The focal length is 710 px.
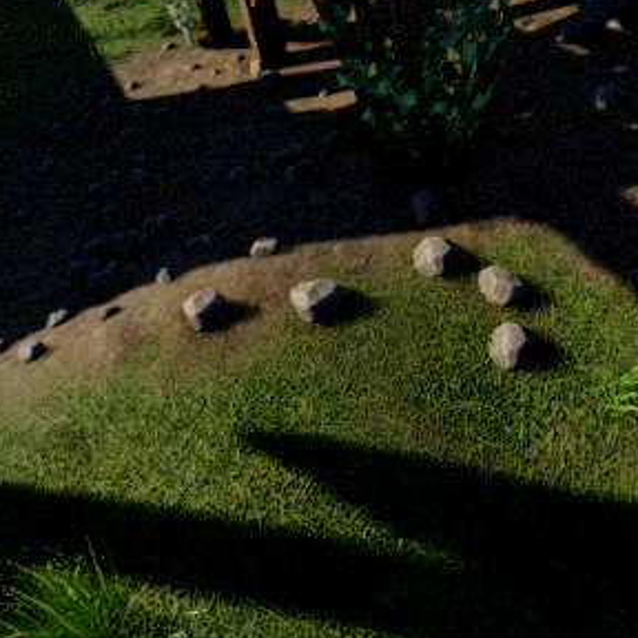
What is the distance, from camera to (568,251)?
5174 mm

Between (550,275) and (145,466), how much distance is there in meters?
3.01

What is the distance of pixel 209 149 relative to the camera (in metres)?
8.19

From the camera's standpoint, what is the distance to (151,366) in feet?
15.1

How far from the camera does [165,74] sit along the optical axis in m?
10.4

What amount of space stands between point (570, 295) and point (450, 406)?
48.6 inches

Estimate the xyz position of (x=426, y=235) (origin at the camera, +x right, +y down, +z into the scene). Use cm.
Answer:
(80, -64, 544)

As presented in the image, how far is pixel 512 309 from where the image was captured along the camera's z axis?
16.0 ft

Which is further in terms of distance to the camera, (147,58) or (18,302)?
(147,58)

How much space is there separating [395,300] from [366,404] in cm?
92

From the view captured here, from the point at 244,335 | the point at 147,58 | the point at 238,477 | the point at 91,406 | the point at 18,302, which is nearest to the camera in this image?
the point at 238,477

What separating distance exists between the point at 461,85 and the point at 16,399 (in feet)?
13.4

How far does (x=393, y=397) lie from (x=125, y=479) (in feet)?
5.49

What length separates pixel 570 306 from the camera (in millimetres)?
4854

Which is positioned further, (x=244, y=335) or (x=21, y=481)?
(x=244, y=335)

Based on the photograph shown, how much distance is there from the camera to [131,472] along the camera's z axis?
411 cm

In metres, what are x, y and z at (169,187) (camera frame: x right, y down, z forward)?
(-1.66, -1.46, 7.64)

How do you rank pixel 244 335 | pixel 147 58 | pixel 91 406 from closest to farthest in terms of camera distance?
pixel 91 406 → pixel 244 335 → pixel 147 58

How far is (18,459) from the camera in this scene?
427cm

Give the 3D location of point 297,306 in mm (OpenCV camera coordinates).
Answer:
(-156, -92, 4823)

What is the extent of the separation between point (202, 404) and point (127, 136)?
5.76 metres

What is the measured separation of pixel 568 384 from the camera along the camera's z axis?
4.50 m

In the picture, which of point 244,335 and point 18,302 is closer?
point 244,335
